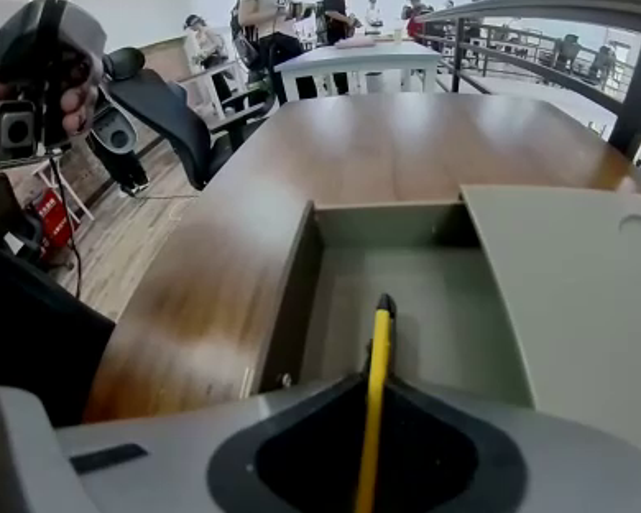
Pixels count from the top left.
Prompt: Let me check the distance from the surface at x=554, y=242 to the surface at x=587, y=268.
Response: 2.1 cm

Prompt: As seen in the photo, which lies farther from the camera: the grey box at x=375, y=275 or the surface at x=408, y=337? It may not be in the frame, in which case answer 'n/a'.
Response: The grey box at x=375, y=275

